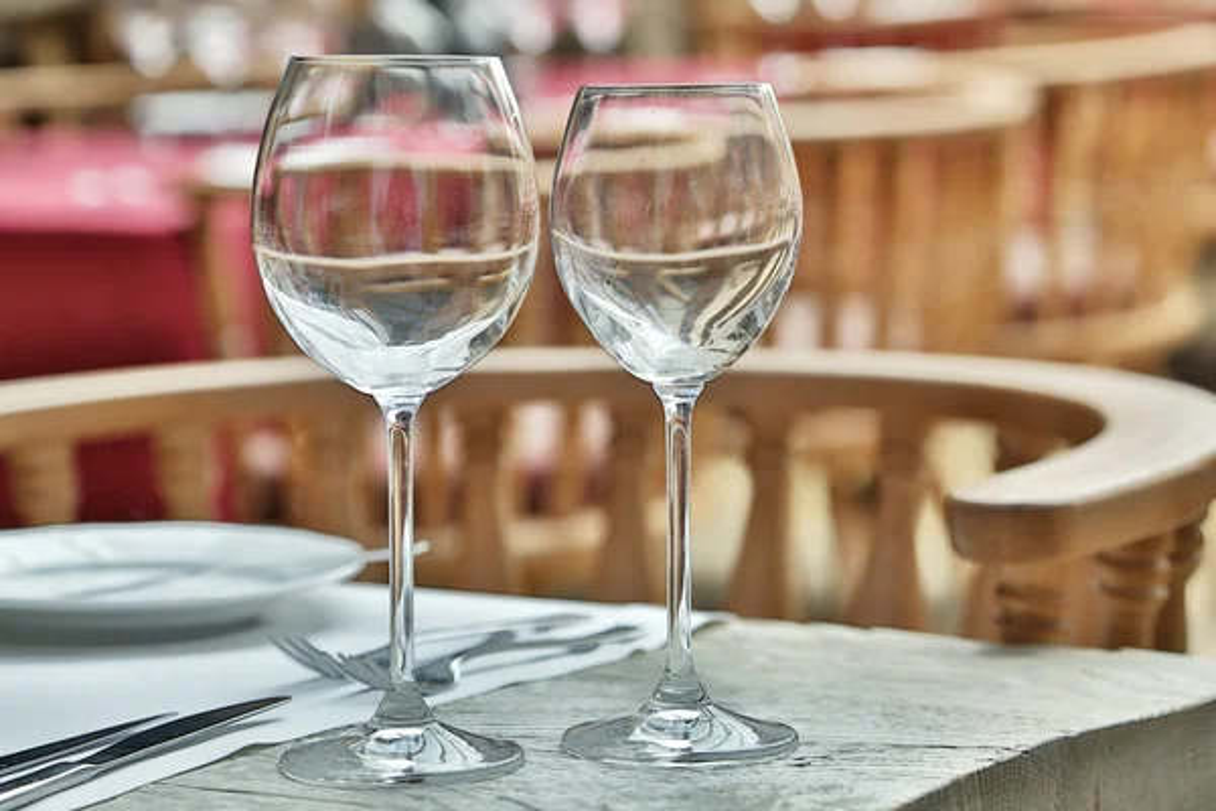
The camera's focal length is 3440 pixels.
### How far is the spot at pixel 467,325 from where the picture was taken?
~104.6 centimeters.

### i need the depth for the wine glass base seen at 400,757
~107.5 centimeters.

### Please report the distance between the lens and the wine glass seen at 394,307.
~103.8 centimeters.

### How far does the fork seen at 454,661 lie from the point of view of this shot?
~121.5 centimeters.

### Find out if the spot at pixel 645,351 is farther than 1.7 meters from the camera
No.

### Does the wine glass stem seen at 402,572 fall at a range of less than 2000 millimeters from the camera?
Yes.

